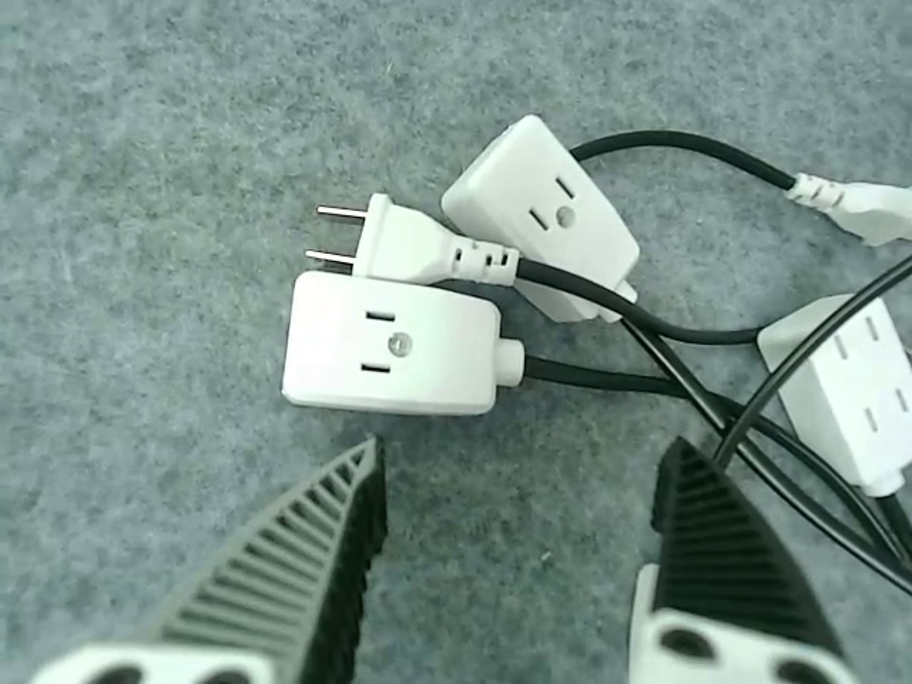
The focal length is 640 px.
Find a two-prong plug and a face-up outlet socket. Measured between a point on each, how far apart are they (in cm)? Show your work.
Two-prong plug: pixel (403, 245), depth ≈ 15.7 cm
Face-up outlet socket: pixel (847, 399), depth ≈ 17.4 cm
Gap across the image ≈ 12.4 cm
Depth gap = 17.4 - 15.7 = 1.7 cm
Total distance = √(gap across the image² + depth gap²) = √(12.4² + 1.7²) = 12.5 cm
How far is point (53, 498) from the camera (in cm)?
14.2
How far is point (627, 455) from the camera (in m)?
0.177
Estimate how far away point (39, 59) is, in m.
0.165
